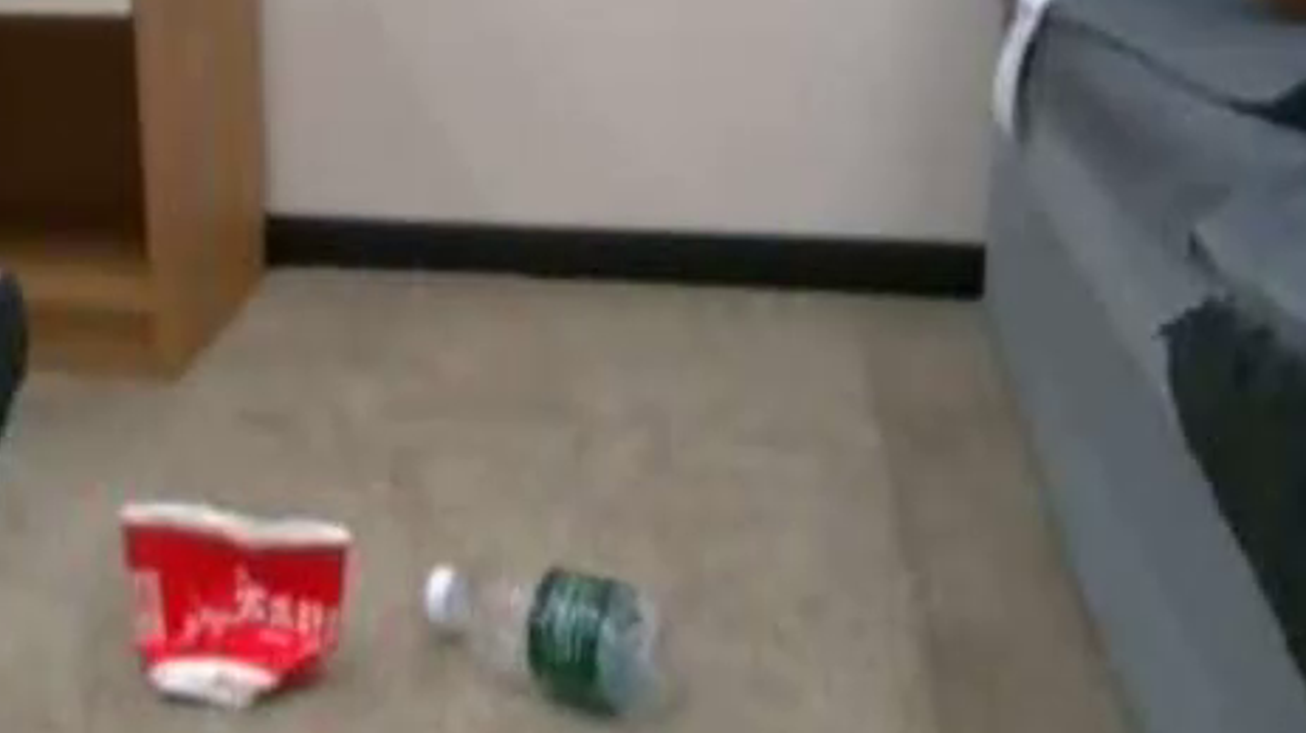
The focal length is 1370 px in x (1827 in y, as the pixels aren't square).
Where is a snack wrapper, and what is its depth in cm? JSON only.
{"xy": [235, 596], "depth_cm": 91.6}
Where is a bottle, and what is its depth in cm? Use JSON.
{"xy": [582, 638], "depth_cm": 86.5}
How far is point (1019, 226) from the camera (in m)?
1.194
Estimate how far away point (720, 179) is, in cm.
152.6
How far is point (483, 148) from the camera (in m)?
1.567
